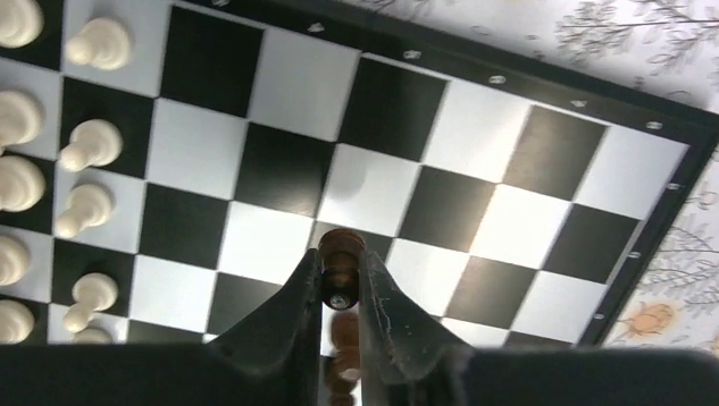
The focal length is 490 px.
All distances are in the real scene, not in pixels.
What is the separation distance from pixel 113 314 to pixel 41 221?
0.047 metres

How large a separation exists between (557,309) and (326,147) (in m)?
0.122

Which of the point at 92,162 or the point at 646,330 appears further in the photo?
the point at 646,330

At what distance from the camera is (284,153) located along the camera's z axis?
176 millimetres

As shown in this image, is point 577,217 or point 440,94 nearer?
point 440,94

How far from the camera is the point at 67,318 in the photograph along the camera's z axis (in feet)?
0.562

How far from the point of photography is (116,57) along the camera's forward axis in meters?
0.153

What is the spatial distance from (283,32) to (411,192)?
0.241 feet

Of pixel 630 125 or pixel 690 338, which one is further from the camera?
pixel 690 338

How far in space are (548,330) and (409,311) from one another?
14.6 cm

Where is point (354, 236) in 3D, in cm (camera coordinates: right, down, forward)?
(-0.2, 1.1, 16.0)

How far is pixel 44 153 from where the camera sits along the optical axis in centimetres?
16.9

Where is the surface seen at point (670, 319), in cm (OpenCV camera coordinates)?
(15.1, 5.7, 24.2)

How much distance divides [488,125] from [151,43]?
0.390ft

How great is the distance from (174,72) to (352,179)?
72 mm

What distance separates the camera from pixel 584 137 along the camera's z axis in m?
0.182

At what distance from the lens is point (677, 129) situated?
184mm

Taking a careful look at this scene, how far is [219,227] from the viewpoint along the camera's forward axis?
0.186 m

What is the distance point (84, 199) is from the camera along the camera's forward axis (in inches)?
6.68

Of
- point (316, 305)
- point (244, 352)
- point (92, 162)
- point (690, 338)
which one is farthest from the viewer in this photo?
point (690, 338)

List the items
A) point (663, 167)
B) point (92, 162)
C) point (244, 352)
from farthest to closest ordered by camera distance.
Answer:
point (663, 167), point (92, 162), point (244, 352)

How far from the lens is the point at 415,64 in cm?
16.7

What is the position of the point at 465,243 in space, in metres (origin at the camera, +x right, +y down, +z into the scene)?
(0.042, 0.016, 0.197)
